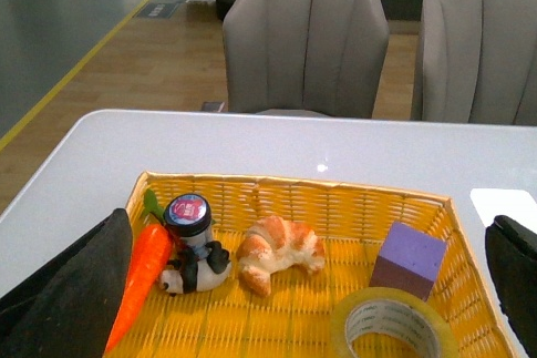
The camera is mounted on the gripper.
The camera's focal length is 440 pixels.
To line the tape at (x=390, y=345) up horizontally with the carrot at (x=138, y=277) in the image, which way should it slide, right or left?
left
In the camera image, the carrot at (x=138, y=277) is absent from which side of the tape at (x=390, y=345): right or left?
right
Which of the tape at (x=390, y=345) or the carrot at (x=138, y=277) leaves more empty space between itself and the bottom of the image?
the carrot
